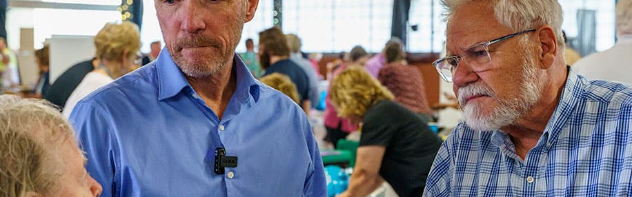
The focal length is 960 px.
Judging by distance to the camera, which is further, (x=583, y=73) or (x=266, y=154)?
(x=583, y=73)

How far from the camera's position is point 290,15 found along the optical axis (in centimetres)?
2332

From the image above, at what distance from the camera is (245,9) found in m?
1.63

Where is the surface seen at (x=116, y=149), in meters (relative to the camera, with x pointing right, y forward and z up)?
(-0.32, 1.52, -0.08)

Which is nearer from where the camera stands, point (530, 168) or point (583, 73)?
point (530, 168)

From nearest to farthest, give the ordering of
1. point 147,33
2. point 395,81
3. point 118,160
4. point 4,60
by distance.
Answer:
1. point 118,160
2. point 395,81
3. point 4,60
4. point 147,33

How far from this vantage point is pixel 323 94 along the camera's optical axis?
11279mm

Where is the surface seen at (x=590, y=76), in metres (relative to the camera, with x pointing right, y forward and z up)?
(0.99, 3.49, 0.08)

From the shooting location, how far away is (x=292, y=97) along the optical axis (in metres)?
4.87

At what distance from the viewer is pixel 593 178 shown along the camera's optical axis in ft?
5.38

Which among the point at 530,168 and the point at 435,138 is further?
the point at 435,138

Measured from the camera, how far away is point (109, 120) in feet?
5.00

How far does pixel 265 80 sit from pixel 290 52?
104 inches

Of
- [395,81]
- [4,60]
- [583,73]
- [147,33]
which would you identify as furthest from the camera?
[147,33]

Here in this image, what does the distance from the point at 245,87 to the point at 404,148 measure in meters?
2.24

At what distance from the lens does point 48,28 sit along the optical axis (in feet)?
71.4

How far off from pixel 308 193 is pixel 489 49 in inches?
16.2

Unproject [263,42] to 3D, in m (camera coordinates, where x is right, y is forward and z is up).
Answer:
(-0.40, 7.29, 0.42)

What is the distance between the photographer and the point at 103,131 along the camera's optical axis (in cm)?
152

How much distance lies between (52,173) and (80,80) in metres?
4.10

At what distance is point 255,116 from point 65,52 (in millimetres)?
5059

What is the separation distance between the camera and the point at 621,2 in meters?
3.60

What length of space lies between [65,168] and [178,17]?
16.4 inches
